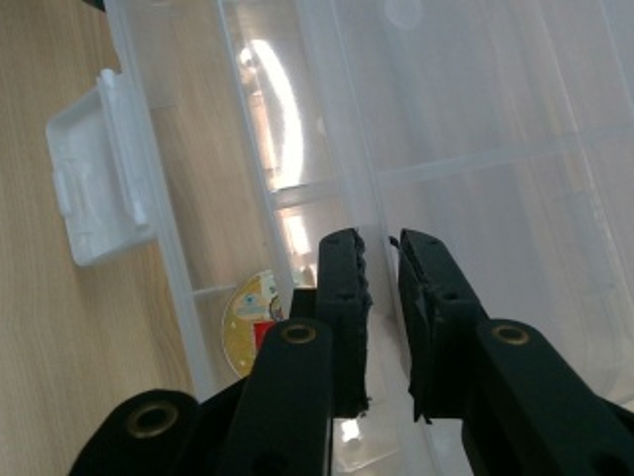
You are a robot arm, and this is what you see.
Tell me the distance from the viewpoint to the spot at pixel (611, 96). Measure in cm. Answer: 18.2 centimetres
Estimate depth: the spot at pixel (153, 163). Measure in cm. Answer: 16.8 centimetres
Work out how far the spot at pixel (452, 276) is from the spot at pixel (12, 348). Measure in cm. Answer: 24.0 centimetres
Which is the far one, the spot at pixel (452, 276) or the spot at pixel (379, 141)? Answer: The spot at pixel (379, 141)
